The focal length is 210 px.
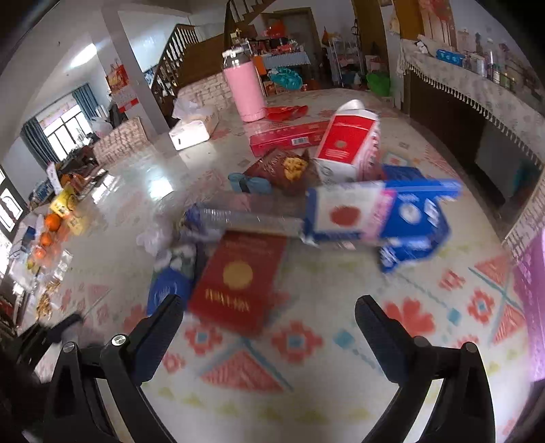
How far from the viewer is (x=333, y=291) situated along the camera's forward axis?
0.15 meters

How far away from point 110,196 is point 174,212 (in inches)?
12.41

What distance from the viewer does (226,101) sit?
2.660ft

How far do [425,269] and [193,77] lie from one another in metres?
4.21

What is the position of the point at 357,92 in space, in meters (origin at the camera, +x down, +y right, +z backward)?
(-0.406, 0.253, -0.453)

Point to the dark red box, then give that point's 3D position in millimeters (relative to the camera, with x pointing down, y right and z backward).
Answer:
(238,276), at (30, -22, -149)

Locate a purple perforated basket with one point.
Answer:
(531, 300)

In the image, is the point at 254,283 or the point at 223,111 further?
the point at 223,111

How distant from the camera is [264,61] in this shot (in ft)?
6.77

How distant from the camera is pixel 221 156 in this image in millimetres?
346

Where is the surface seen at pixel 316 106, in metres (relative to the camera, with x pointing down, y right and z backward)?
(-0.303, 0.112, -0.415)

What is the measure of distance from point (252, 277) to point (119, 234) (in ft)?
0.91

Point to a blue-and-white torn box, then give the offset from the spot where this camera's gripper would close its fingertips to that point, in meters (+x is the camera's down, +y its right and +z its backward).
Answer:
(374, 211), offset (-0.053, 0.074, -0.005)

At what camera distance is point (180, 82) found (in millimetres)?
2915

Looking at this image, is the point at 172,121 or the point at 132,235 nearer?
the point at 132,235

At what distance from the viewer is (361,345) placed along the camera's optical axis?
4.74 inches

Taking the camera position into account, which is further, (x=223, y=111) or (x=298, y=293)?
(x=223, y=111)

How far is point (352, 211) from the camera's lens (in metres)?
0.14

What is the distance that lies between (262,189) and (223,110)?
1.691 ft

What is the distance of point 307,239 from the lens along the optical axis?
6.19 inches
